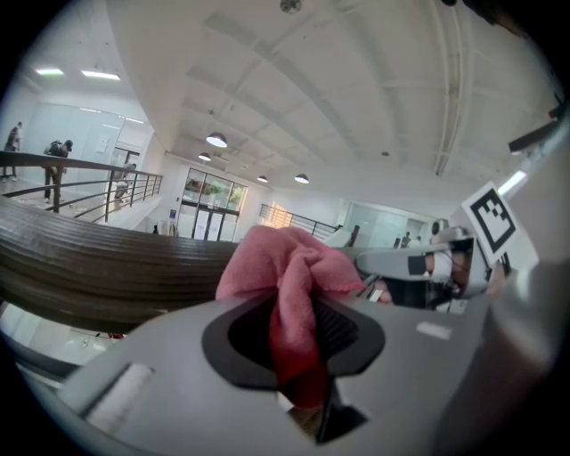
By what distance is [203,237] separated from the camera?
22.942ft

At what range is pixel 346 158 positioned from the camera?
466.8 centimetres

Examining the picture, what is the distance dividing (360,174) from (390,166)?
1.069 m

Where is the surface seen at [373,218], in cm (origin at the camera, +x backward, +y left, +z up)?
(-531.8, -386.2, 6.0)

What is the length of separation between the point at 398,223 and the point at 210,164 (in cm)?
907.2

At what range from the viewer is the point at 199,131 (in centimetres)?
444.4

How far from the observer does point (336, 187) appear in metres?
4.950

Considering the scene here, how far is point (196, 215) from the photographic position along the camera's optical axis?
253.21 inches

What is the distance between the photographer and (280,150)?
17.477 ft

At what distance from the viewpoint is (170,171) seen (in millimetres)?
4886

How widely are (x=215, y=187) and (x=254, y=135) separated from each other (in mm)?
3821

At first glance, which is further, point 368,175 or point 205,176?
point 205,176

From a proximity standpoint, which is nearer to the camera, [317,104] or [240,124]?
[317,104]

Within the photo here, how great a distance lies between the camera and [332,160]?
5084 mm

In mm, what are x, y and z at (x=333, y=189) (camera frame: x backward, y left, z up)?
(-5021, -1851, 1211)

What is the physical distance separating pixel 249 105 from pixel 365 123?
3.019 metres

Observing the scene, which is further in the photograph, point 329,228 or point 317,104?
point 329,228

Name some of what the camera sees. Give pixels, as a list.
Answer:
- cloth (287, 276)
